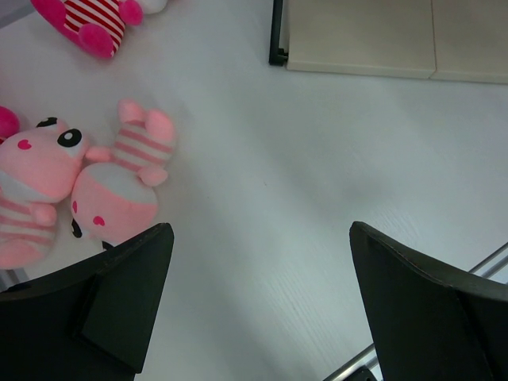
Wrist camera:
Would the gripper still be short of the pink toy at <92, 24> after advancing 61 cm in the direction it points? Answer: no
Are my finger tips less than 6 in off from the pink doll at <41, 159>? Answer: no
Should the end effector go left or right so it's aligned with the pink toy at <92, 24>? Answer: left
